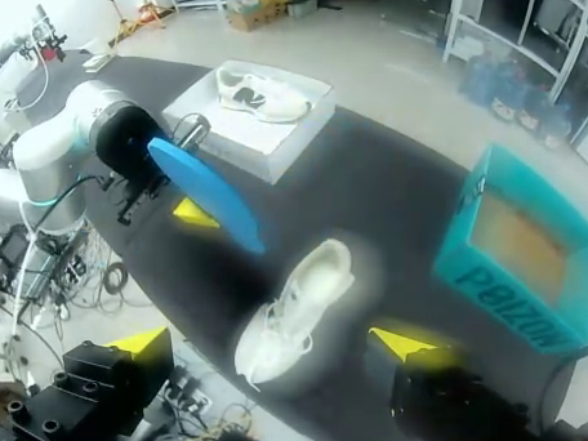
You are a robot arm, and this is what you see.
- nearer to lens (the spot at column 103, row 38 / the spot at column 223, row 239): spot at column 223, row 239
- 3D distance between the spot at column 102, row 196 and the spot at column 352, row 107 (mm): 1676
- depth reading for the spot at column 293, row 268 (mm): 530
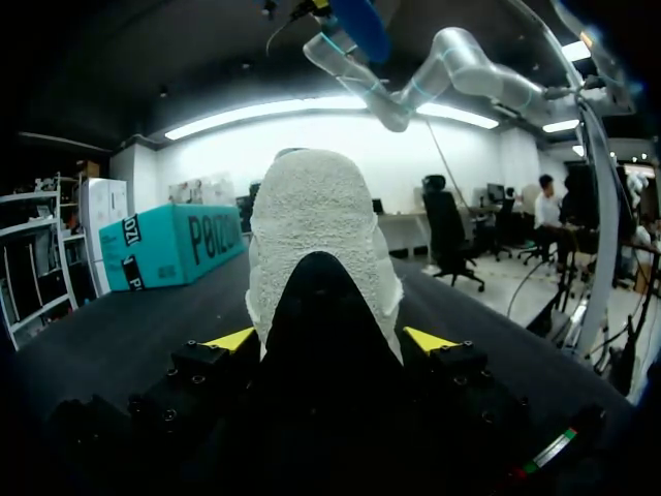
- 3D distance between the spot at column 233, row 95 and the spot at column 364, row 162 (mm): 2289
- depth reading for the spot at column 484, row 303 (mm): 1511
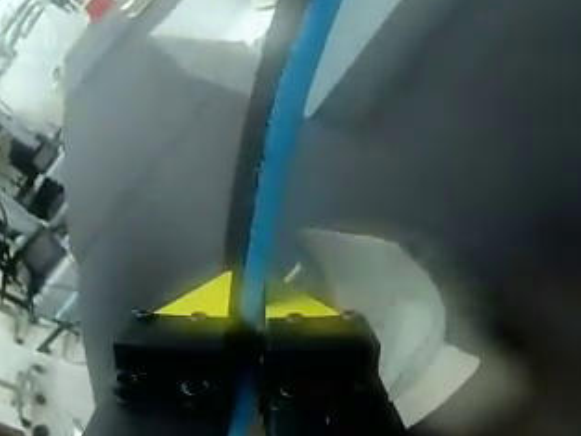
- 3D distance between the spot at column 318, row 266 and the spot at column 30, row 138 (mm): 3778
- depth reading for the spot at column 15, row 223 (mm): 1741
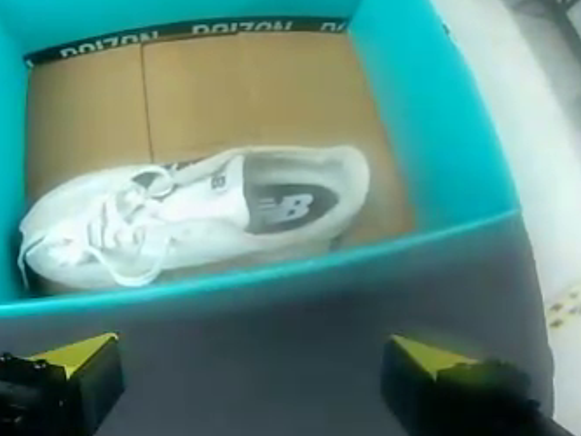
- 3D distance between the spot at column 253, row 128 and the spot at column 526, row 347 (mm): 439
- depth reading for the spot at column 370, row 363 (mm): 345
